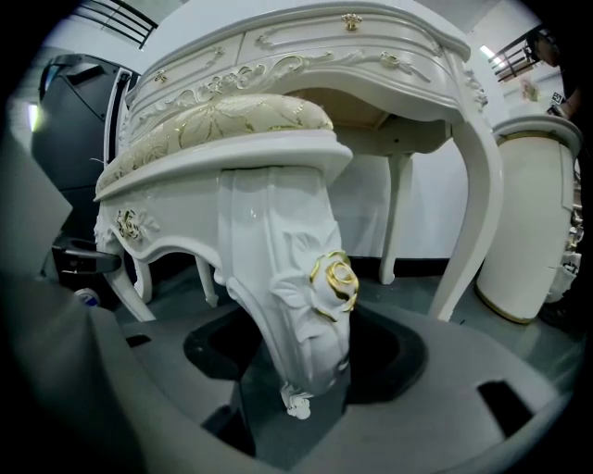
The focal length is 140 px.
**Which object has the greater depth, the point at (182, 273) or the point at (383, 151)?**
the point at (182, 273)

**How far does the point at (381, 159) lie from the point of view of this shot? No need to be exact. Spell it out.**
fifty centimetres

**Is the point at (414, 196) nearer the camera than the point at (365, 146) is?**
nope

